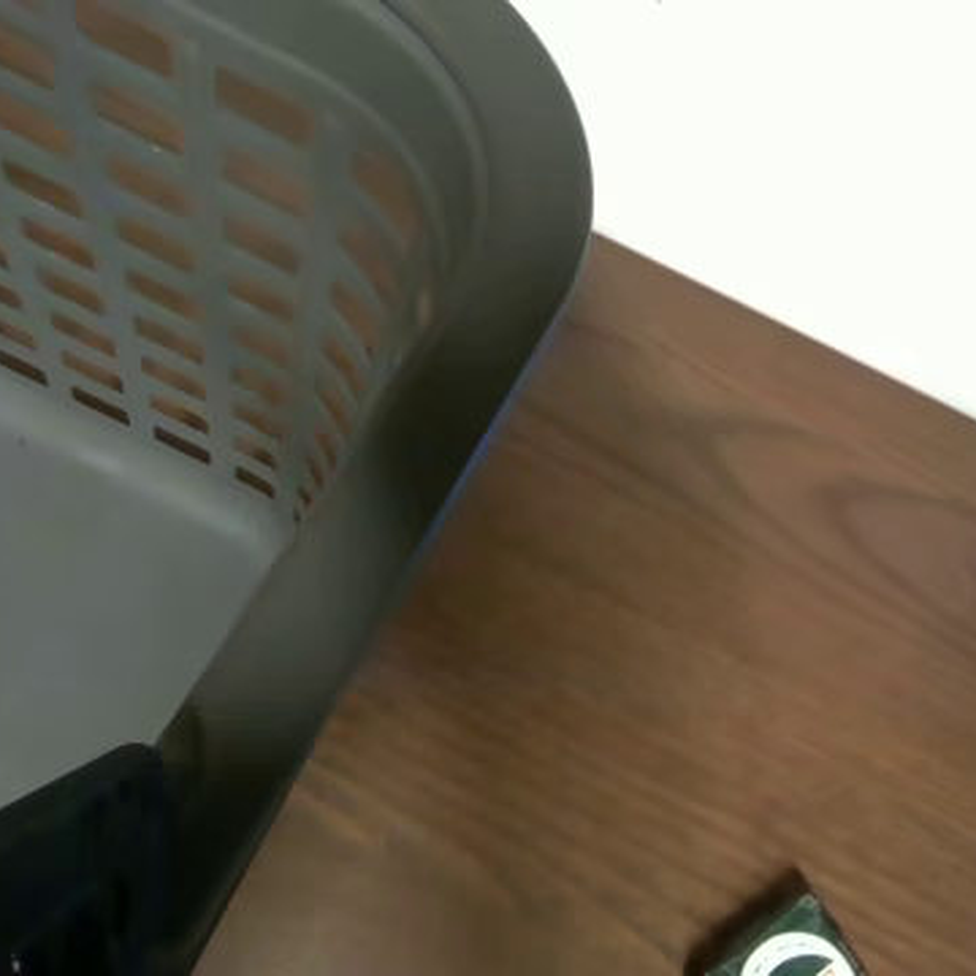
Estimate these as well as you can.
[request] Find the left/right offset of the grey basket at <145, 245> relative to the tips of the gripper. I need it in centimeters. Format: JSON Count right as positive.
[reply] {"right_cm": -12.5}
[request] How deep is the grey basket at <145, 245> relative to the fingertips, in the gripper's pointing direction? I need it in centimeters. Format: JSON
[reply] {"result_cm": 18.5}
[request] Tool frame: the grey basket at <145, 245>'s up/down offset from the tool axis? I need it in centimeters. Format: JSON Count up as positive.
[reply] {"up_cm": 2.5}
